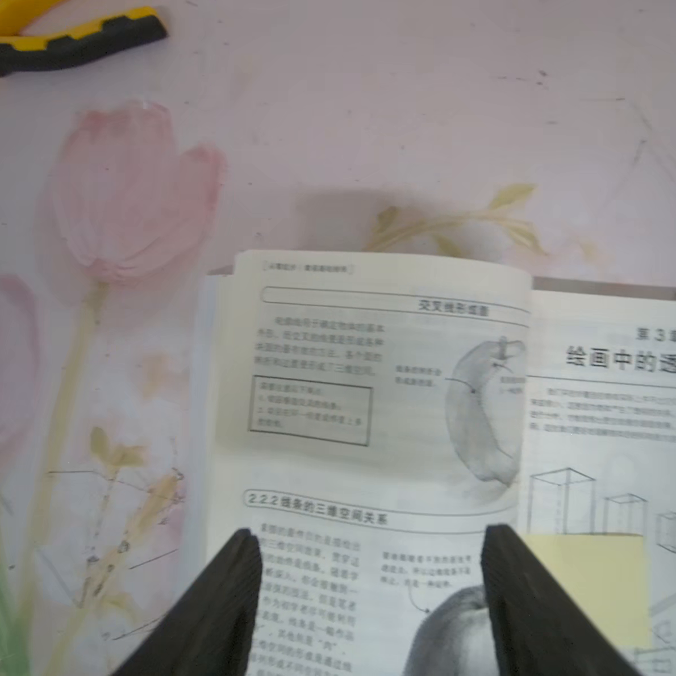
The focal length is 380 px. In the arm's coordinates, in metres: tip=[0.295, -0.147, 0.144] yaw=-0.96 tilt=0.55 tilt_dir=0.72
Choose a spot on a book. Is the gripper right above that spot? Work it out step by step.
Book: at (635, 441)
Where the gripper would land: (388, 446)
Gap right in the image ≈ 0.124 m
Gap up in the image ≈ 0.007 m
Image right, in the arm's axes = (cos(yaw), sin(yaw)) = (cos(-0.96), sin(-0.96)) = (0.574, -0.819)
Image up, in the arm's axes = (-sin(yaw), cos(yaw)) = (0.819, 0.574)
Move = gap right · image right + gap up · image up = 0.124 · (0.574, -0.819) + 0.007 · (0.819, 0.574) = (0.077, -0.098) m
Goal = tip + move = (0.295, -0.147) + (0.077, -0.098) = (0.372, -0.245) m
Length of the move = √(0.077² + (-0.098)²) = 0.125 m
Lined up (within 0.02 m)? 0.125 ≥ 0.02, so no
